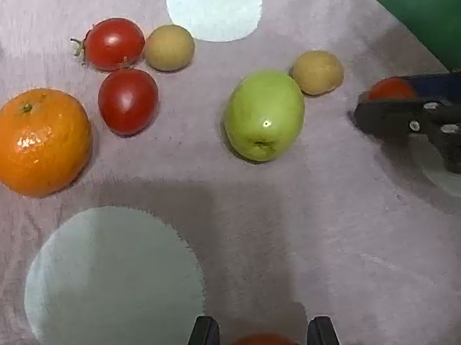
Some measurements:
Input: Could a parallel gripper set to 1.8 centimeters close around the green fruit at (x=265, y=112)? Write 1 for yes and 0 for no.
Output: 0
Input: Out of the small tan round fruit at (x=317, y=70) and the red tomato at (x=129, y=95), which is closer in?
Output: red tomato
